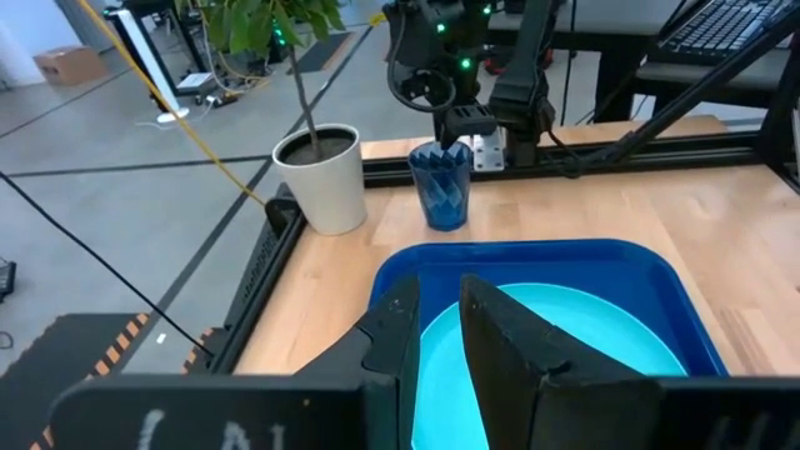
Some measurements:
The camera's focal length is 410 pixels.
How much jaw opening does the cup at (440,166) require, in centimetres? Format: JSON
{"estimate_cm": 7.6}
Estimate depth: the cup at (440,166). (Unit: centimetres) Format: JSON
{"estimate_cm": 55.7}
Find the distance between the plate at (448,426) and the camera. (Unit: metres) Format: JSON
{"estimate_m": 0.371}
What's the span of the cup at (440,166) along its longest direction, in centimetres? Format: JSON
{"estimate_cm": 12.2}
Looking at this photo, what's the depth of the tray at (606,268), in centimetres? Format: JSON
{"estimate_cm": 50.7}
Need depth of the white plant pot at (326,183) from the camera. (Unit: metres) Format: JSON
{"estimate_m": 0.568}
